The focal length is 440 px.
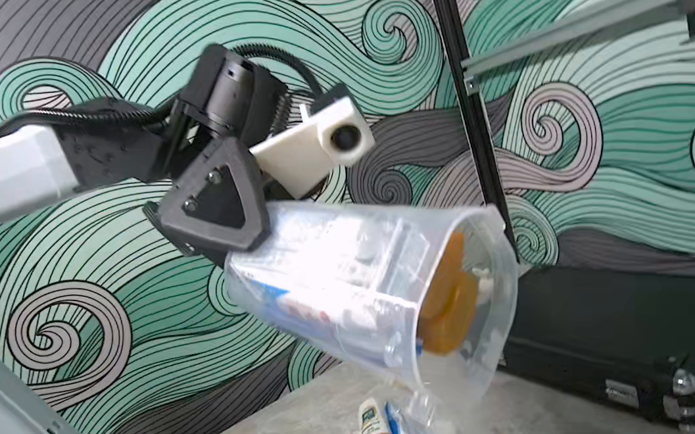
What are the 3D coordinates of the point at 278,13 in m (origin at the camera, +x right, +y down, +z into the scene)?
(-0.115, -0.317, 0.787)

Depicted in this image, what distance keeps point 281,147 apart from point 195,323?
54.0 centimetres

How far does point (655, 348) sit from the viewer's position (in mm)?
453

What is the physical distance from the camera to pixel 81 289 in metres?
0.690

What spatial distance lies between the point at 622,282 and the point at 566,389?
0.587 feet

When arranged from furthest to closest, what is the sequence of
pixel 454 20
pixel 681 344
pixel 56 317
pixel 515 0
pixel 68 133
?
pixel 454 20 → pixel 515 0 → pixel 56 317 → pixel 681 344 → pixel 68 133

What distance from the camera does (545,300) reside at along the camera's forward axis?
621 mm

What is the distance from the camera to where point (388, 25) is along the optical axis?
863 mm

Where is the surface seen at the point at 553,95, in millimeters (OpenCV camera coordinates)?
(335, -180, 737)

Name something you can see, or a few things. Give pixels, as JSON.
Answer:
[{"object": "clear film", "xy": [434, 426]}]

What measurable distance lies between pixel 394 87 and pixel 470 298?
0.721m

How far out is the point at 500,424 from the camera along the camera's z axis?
0.517 m

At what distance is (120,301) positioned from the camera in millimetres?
710

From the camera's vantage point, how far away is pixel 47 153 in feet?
1.082

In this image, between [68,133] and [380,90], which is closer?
[68,133]

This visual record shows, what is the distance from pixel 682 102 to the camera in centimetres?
57.1

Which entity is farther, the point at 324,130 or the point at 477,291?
the point at 324,130

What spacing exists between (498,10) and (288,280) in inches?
28.65
